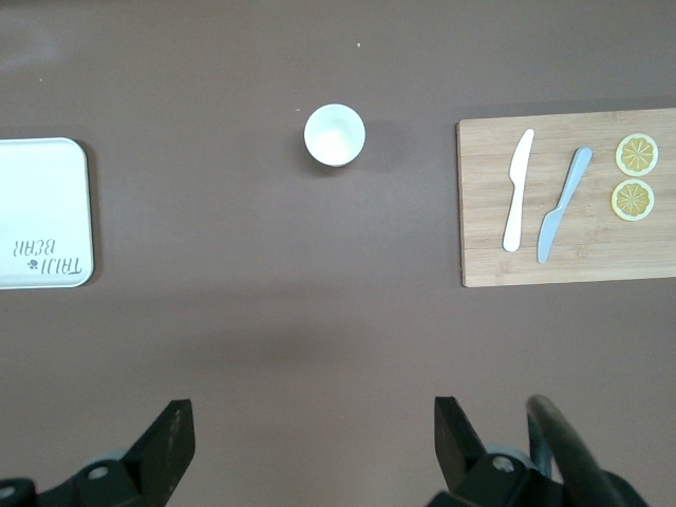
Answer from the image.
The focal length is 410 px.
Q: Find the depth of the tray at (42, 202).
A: I'd say 60.5 centimetres.
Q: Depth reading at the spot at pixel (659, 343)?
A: I'd estimate 59.8 centimetres.
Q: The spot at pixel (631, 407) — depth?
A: Close to 60.4 centimetres.
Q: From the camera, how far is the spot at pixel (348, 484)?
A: Roughly 62.1 centimetres from the viewpoint.
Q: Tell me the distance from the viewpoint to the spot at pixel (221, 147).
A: Roughly 59.9 centimetres from the viewpoint.
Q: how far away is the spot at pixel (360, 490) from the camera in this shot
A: 62.1 centimetres, roughly.
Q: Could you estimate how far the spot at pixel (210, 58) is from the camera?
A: Estimated at 59.2 centimetres.
